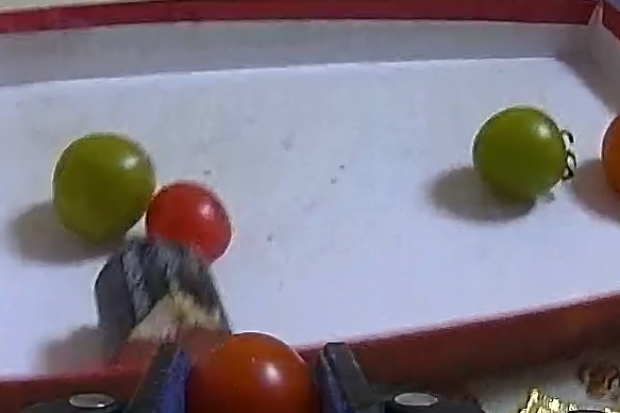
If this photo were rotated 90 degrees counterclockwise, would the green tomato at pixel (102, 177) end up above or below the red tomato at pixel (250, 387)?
Below.
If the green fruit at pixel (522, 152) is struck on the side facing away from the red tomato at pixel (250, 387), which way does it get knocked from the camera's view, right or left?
Left.
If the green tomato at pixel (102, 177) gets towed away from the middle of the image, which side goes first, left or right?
Left.
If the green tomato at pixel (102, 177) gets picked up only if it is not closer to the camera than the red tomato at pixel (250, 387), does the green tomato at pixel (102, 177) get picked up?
Yes.
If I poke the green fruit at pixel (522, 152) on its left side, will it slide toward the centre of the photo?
No.
